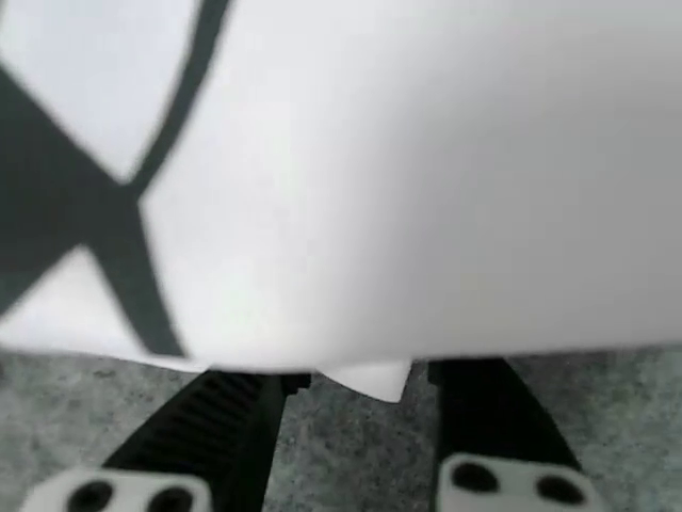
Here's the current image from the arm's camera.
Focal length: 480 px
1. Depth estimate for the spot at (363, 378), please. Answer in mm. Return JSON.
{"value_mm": 119}
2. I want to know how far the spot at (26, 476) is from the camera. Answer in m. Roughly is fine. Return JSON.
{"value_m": 0.13}
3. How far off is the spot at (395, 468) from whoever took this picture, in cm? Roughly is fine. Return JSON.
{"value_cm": 13}
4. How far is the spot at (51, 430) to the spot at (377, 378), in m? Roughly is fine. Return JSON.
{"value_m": 0.09}
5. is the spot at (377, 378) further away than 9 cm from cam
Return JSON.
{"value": true}
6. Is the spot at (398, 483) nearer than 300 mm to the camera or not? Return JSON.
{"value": true}
